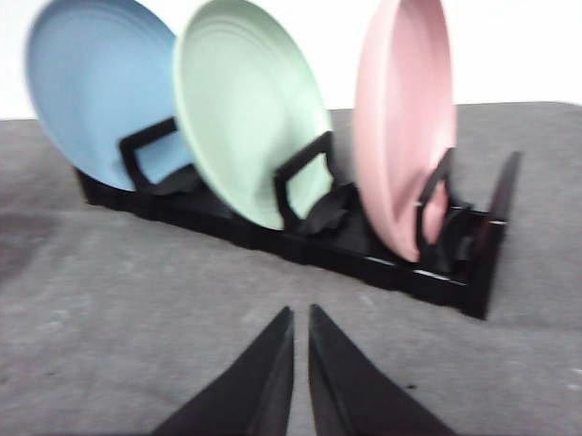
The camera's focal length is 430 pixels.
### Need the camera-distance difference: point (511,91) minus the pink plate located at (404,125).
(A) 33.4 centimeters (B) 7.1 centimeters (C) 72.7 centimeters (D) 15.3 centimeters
A

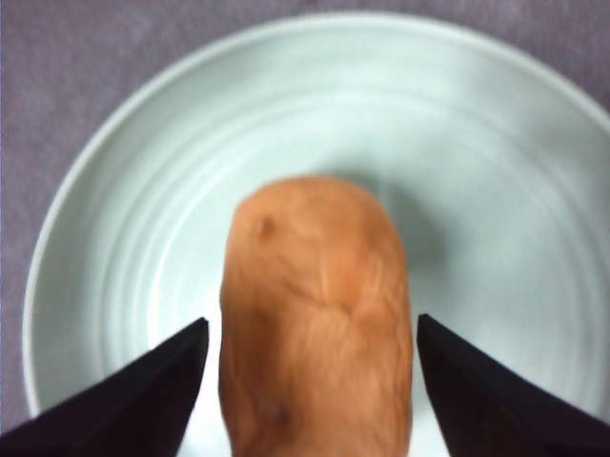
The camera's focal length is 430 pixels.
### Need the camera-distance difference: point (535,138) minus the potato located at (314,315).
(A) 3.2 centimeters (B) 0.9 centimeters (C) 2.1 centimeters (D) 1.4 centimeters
A

